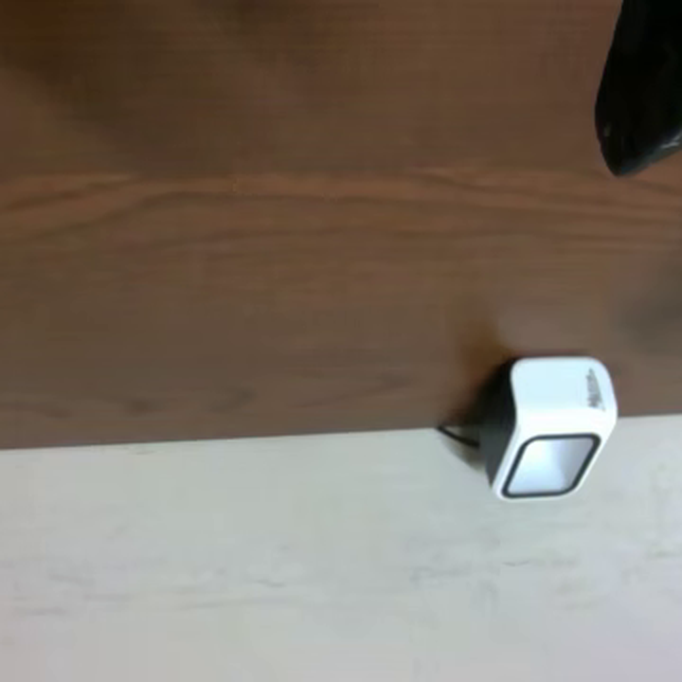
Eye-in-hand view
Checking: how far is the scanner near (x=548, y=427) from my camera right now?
about 0.479 metres
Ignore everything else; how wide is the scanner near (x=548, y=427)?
about 0.105 metres
